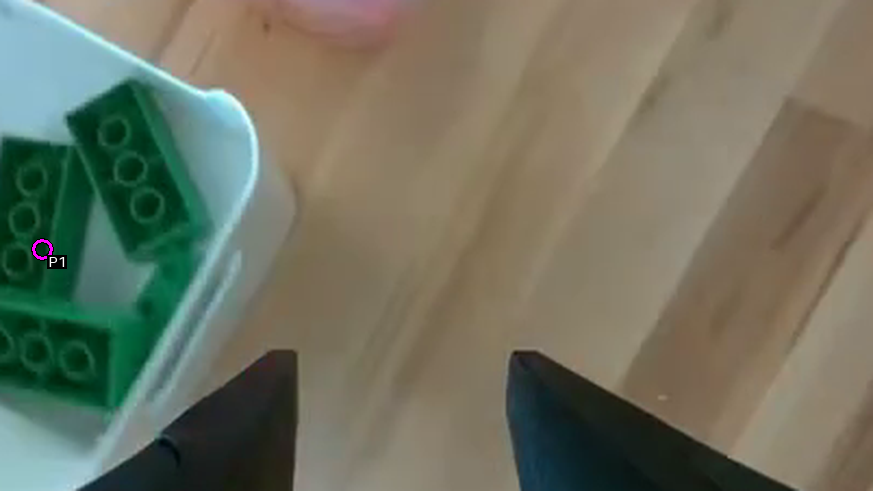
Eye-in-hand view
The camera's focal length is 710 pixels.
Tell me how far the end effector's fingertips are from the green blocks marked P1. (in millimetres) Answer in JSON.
{"value_mm": 215}
